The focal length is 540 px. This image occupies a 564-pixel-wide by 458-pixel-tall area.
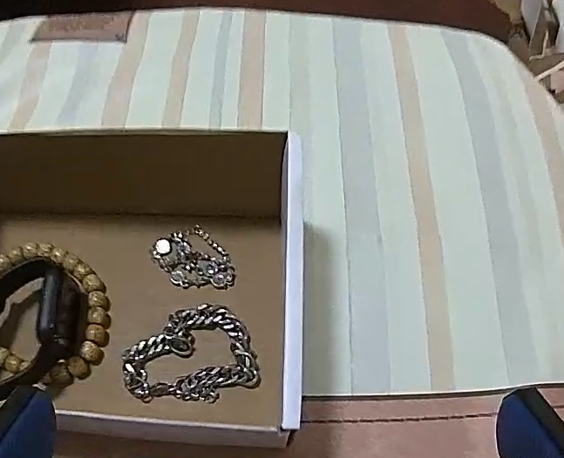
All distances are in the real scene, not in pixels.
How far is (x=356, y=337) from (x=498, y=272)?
0.09 m

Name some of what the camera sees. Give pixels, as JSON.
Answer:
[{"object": "black watch band", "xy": [59, 314]}, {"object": "chunky silver chain bracelet", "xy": [193, 388]}, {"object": "thin silver chain", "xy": [193, 256]}, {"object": "beaded bracelet", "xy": [101, 319]}]

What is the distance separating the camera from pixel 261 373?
241mm

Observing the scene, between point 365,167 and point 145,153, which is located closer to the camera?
point 145,153

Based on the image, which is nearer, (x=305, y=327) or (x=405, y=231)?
(x=305, y=327)

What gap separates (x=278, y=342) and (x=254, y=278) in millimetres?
35

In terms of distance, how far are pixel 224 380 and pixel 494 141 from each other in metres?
0.21

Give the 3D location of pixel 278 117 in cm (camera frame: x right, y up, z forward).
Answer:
(-0.2, 6.6, 31.4)

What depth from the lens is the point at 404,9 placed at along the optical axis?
1057 mm

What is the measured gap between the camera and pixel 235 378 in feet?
0.79

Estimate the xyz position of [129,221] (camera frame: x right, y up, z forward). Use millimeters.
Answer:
(-81, 4, 277)

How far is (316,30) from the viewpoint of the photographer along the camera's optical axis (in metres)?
0.35

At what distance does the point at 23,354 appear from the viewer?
0.24 metres

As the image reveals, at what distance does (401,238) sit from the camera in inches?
10.90

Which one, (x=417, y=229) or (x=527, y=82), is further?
(x=527, y=82)

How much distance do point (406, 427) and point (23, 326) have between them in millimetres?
195

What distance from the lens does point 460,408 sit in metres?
0.23

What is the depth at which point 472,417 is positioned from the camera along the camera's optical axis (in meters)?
0.23
